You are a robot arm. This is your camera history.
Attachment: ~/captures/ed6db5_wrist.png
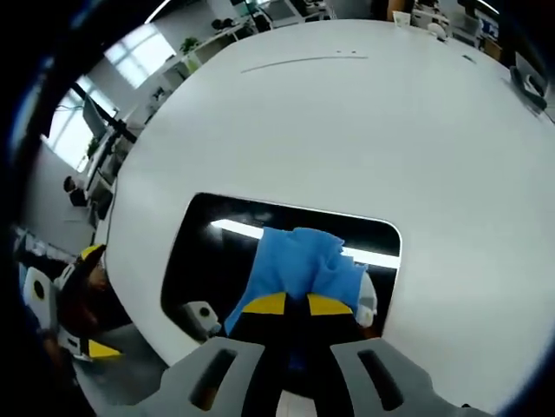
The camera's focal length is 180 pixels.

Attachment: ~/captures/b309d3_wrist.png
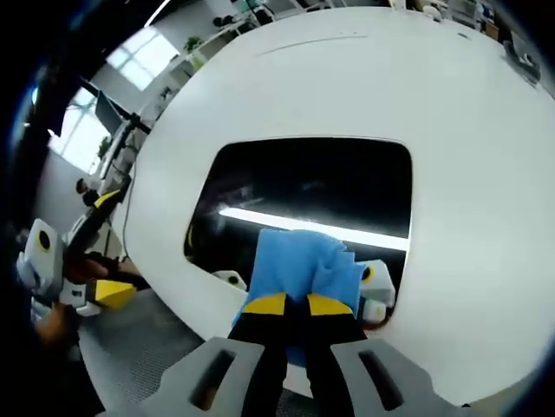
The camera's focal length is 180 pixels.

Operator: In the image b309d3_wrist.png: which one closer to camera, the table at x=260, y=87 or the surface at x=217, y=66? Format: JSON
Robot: {"answer": "table at x=260, y=87"}
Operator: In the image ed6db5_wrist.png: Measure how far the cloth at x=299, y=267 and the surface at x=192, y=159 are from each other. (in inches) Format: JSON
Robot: {"answer_in": 9.6}
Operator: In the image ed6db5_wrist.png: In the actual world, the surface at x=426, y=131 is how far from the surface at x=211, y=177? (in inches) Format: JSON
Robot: {"answer_in": 10.7}
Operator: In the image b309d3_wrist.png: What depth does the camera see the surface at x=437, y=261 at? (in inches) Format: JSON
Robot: {"answer_in": 4.0}
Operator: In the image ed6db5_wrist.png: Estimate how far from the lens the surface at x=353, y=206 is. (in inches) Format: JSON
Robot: {"answer_in": 5.9}
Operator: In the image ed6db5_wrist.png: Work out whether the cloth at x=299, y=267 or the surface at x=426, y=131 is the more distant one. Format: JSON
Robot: {"answer": "surface at x=426, y=131"}
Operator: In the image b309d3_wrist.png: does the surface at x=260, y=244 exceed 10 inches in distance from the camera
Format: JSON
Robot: {"answer": false}
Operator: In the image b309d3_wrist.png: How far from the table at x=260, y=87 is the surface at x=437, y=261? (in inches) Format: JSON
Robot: {"answer_in": 13.7}
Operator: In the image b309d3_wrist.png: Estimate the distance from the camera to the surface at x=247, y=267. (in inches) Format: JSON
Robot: {"answer_in": 6.2}
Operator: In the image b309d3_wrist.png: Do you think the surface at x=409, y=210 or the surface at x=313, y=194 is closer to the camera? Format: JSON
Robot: {"answer": "surface at x=409, y=210"}
